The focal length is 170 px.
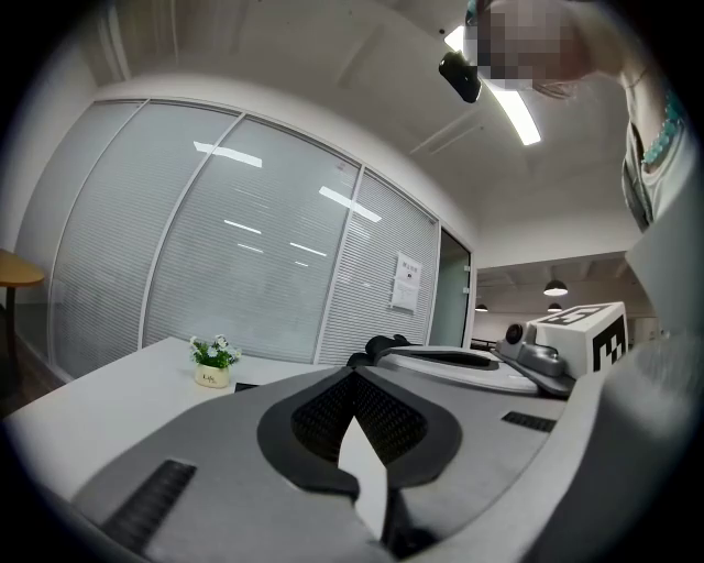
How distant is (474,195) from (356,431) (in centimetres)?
368.0

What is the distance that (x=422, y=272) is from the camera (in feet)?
5.292

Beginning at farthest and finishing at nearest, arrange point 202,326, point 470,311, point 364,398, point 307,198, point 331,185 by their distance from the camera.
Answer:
point 470,311
point 331,185
point 307,198
point 202,326
point 364,398

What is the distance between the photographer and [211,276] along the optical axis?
2.592 feet

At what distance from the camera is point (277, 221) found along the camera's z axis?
39.00 inches

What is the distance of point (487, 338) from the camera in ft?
14.099

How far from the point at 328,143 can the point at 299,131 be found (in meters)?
0.262

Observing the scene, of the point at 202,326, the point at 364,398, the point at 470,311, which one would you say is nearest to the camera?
the point at 364,398

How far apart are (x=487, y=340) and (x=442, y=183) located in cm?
499.9

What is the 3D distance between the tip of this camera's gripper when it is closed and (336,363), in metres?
1.130

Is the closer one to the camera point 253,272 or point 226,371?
point 226,371

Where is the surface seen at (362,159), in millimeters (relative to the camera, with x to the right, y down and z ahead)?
(88, -1164, 1359)

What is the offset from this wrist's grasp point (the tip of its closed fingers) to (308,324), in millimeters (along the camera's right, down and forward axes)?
(-298, 221, 933)

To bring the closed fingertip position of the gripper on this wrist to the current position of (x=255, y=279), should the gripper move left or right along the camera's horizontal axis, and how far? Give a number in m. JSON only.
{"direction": "left", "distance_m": 0.590}

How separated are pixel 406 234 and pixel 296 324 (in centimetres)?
126.7

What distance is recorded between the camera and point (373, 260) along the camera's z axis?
132.7 cm

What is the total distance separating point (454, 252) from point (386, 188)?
1.559 meters

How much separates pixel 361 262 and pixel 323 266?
30.5cm

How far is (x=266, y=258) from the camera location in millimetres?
949

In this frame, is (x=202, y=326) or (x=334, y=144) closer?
(x=202, y=326)

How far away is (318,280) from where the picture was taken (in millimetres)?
1097

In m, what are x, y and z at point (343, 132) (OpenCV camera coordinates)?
(-0.091, -1.467, 1.289)

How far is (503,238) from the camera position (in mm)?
1981

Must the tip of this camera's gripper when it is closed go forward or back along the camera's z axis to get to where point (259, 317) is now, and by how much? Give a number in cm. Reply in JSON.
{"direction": "forward", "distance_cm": 79.6}

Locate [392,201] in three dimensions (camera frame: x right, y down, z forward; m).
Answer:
(0.378, -0.788, 1.495)

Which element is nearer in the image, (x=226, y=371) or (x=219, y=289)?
(x=226, y=371)

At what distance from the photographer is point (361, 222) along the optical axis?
1300 mm
